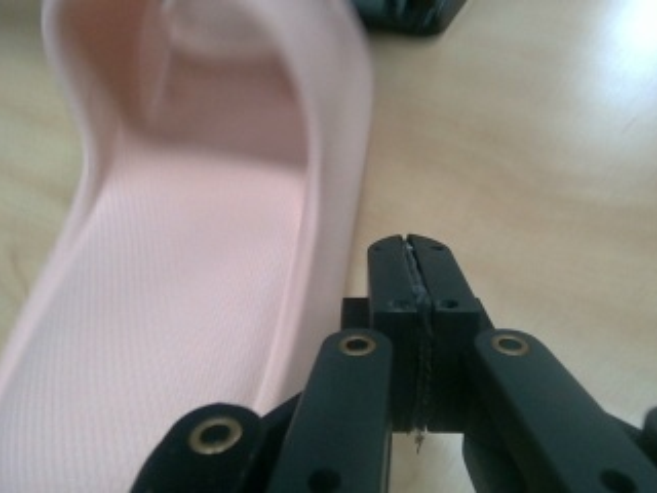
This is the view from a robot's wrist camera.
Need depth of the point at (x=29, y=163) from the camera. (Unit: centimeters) 21.8cm.
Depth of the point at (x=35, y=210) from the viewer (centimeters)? 19.9cm.
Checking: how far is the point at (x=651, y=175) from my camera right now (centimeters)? 16.5cm.
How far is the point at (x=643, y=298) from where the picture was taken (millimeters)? 137mm.
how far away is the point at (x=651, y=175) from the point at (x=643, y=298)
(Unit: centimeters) 5.9cm.
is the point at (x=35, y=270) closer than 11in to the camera Yes.
